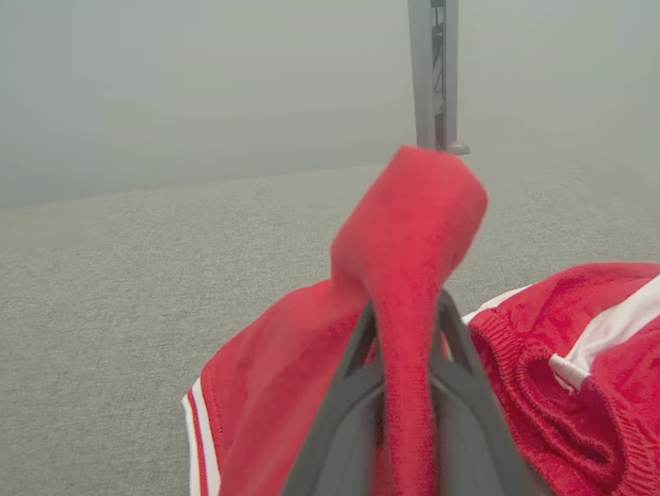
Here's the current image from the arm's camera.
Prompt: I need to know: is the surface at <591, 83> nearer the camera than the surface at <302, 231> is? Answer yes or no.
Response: No.

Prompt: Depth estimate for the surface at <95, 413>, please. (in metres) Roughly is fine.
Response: Maybe 0.29m.

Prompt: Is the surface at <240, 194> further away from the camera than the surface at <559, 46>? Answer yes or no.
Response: No.

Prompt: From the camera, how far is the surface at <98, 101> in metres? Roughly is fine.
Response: Looks like 0.69m.

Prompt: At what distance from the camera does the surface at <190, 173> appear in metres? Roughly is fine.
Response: 0.76m from the camera.

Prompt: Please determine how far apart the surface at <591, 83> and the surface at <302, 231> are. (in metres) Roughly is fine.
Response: approx 0.56m

